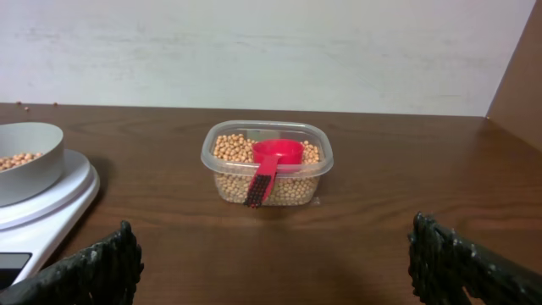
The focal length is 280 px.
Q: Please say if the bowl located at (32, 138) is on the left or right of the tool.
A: Left!
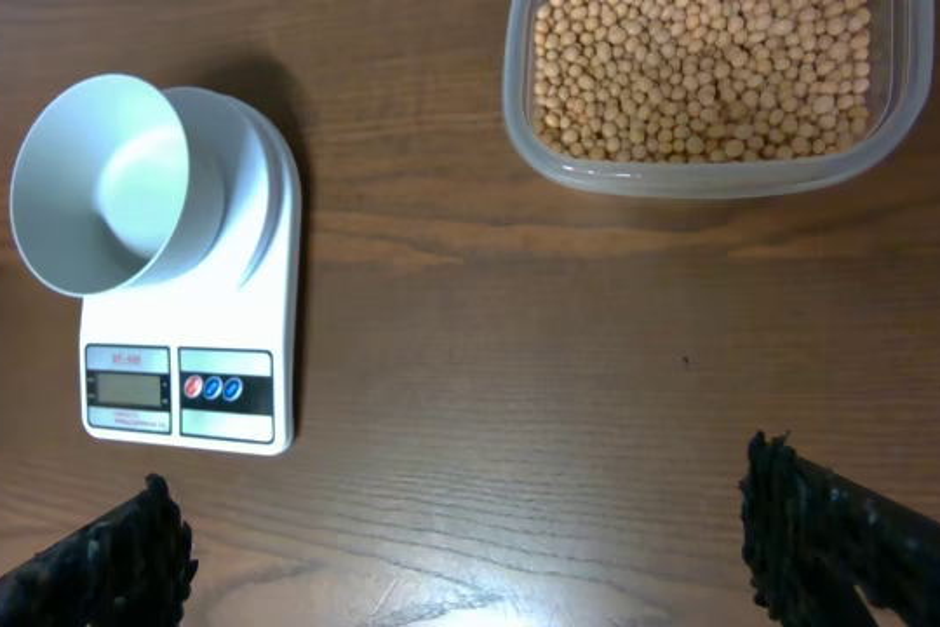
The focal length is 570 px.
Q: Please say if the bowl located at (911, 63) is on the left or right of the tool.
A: Right!
